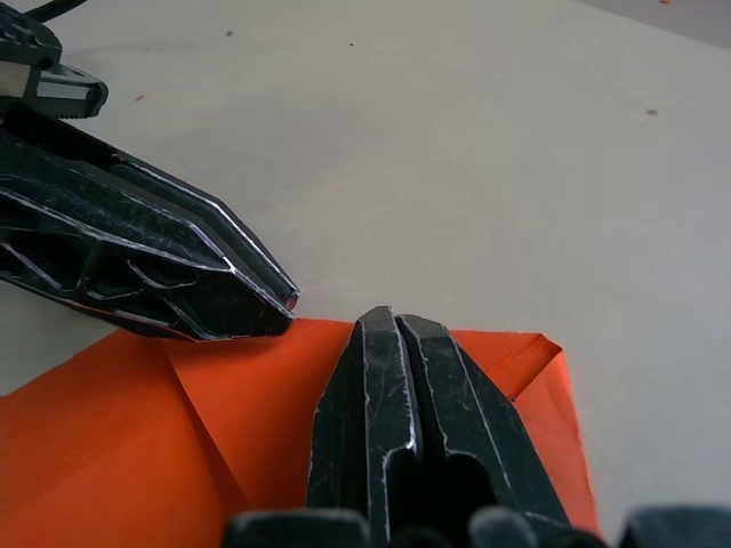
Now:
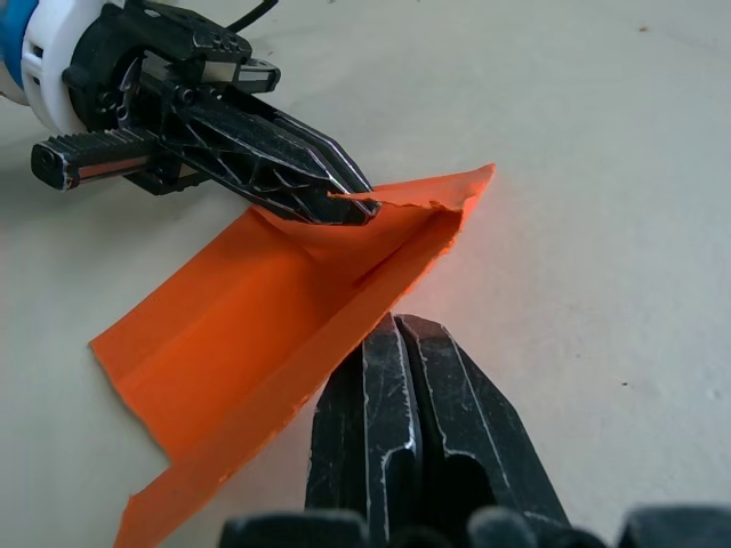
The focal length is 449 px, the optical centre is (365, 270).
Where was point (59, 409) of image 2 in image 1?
out of view
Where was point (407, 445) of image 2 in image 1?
on the gripper
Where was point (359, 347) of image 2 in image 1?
on the gripper
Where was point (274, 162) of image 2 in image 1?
moved
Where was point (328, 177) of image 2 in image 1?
moved
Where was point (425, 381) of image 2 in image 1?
on the gripper
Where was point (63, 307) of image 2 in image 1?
out of view
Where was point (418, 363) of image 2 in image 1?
on the gripper
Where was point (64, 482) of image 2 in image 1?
out of view
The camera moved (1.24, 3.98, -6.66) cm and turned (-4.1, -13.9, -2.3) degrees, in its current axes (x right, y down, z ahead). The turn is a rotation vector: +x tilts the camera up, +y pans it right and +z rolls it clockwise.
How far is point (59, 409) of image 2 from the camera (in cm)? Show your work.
Match in image 1: out of view, so can't triangulate
Depth ≈ 14.2 cm
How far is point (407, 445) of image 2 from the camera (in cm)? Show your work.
Match in image 1: it moves with the camera, so can't triangulate
Depth ≈ 5.8 cm
